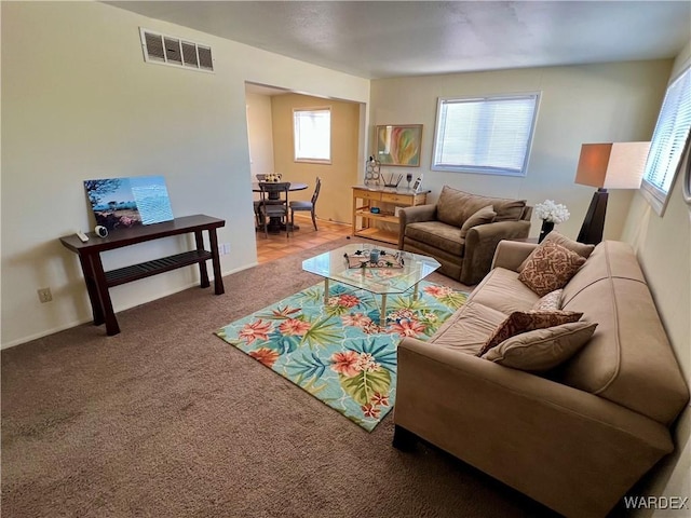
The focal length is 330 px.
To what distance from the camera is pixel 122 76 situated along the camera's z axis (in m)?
2.49

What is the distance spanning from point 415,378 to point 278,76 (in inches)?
136

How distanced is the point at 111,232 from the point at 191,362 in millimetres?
1257

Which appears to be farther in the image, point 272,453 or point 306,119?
point 306,119

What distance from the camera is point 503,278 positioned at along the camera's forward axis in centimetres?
252

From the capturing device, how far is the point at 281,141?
6.37 m

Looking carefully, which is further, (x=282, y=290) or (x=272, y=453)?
(x=282, y=290)

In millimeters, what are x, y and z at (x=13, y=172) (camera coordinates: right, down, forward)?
(-2186, -572, 2141)

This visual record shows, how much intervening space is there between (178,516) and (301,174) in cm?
567

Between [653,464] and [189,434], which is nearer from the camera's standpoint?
[653,464]

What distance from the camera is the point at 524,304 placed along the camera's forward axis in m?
2.14

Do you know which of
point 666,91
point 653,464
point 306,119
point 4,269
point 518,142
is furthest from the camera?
point 306,119

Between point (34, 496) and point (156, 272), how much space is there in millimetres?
1581

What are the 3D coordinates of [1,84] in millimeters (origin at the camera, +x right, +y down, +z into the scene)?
(-2123, -1077, 2008)

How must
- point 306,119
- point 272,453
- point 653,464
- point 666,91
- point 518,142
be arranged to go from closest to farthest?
point 653,464 → point 272,453 → point 666,91 → point 518,142 → point 306,119

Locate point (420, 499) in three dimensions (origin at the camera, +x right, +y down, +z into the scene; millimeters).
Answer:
(315, 1009, 1365)

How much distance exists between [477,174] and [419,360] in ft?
12.4

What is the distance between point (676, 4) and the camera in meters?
1.98

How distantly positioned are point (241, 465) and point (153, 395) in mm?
775

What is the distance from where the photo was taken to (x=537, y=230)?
423cm

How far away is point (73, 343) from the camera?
238 centimetres

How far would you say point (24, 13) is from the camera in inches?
79.2

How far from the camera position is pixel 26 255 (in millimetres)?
2295
